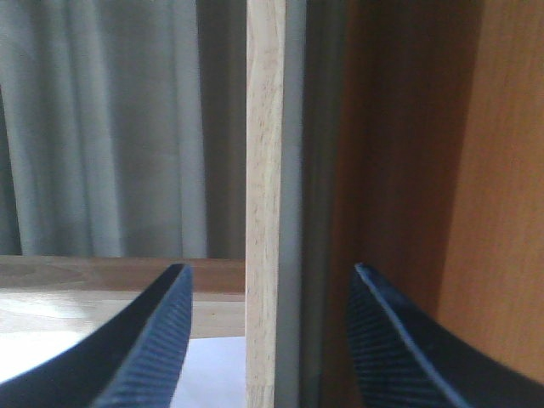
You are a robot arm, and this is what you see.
Of point x=116, y=68 and point x=73, y=375, the one with the larger depth is point x=116, y=68.
Point x=189, y=273 has a depth from the camera of 4.6 inches.
Point x=526, y=388 has a depth from the camera of 2.6 inches.
For point x=70, y=37 versus point x=269, y=273, the deeper object is point x=70, y=37.
